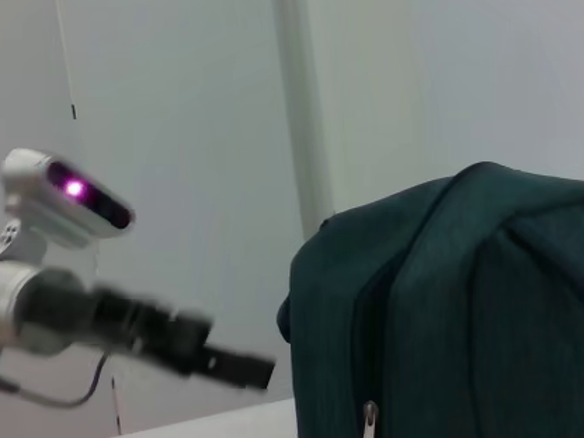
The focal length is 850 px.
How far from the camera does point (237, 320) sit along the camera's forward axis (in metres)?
1.437

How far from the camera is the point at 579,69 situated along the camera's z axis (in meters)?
0.773

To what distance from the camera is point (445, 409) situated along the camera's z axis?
1.340ft

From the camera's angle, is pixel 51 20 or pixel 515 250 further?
pixel 51 20

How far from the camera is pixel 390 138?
1.132m

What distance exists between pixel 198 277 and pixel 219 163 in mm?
196

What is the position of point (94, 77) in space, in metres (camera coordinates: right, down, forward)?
(-0.328, -0.235, 1.404)

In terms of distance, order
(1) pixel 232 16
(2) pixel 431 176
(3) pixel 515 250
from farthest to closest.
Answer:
(1) pixel 232 16
(2) pixel 431 176
(3) pixel 515 250

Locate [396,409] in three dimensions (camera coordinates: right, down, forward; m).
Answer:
(0.050, 0.091, 0.412)

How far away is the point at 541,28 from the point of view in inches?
31.88

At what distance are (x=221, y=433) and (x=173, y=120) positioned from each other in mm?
760

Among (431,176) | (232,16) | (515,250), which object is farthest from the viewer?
(232,16)

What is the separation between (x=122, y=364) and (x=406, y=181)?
625 mm

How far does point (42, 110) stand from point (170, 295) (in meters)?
0.378

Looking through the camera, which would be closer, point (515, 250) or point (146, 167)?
point (515, 250)

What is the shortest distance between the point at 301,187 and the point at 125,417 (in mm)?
492

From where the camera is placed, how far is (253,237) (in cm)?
142.4

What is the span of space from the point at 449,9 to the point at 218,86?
54.2cm

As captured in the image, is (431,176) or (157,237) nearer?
(431,176)

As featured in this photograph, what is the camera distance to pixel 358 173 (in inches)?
49.38

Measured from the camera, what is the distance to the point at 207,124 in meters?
1.405

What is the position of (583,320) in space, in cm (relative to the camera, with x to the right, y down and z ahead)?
(14.4, 5.0, 42.8)

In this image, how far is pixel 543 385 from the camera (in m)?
0.419
